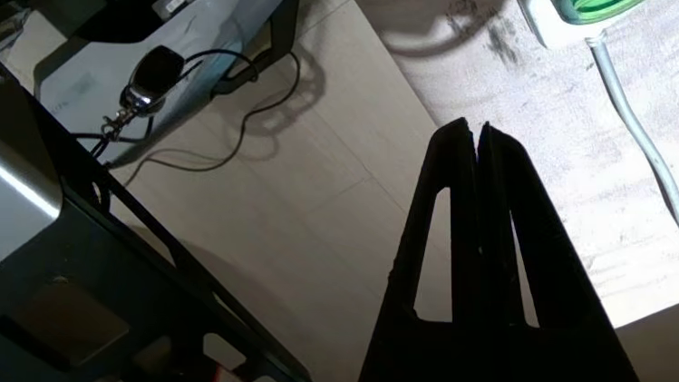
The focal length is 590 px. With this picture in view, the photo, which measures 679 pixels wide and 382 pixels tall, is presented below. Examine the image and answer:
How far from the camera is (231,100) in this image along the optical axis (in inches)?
50.86

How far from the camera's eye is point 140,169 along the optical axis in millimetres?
1434

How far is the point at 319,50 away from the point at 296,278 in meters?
0.642

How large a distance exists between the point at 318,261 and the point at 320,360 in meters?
0.377

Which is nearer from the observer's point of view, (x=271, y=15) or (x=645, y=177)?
(x=645, y=177)

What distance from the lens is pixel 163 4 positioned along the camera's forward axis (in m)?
0.978

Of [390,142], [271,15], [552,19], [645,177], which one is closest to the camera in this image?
[552,19]

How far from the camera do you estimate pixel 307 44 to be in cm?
118.6

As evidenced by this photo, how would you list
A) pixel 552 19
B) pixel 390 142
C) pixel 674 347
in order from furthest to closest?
1. pixel 674 347
2. pixel 390 142
3. pixel 552 19

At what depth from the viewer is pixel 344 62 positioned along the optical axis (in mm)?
1194

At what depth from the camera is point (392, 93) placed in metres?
1.216

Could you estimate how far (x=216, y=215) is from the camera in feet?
4.884

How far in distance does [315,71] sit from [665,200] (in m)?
0.943

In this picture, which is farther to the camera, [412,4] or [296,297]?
[296,297]

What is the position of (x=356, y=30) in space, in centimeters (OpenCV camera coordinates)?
(3.4, -31.7, 114.7)

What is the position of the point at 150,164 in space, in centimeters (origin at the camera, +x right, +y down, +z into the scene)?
(-43.2, -6.3, 142.5)

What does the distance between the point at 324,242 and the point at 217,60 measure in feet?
2.186

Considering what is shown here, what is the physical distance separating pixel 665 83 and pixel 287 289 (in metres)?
1.372

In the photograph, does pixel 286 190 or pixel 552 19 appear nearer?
pixel 552 19

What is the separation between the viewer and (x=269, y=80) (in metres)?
1.247

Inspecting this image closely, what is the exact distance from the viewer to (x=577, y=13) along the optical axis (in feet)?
0.653

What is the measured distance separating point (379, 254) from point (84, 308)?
110.7 cm

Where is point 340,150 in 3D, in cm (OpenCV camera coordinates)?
(0.4, -9.2, 132.1)
